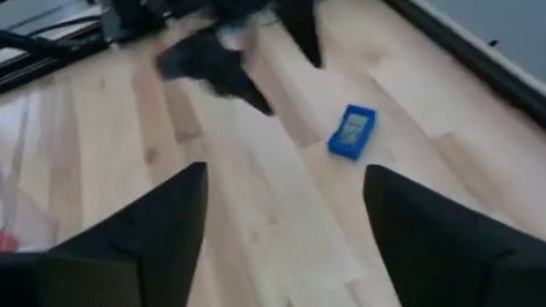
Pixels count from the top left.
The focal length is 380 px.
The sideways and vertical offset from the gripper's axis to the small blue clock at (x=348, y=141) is 9 cm to the right and 11 cm down.
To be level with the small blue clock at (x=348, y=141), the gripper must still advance 28 cm.
